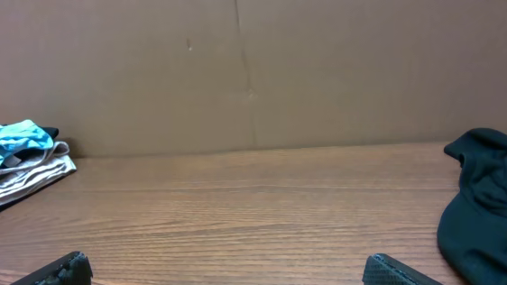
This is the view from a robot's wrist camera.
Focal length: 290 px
Projected onto the approach axis, the distance from the fingertips to the black shirt at column 483, row 236 comes to 17.4 centimeters.
To line up with the black shirt at column 483, row 236, the gripper must shift right.
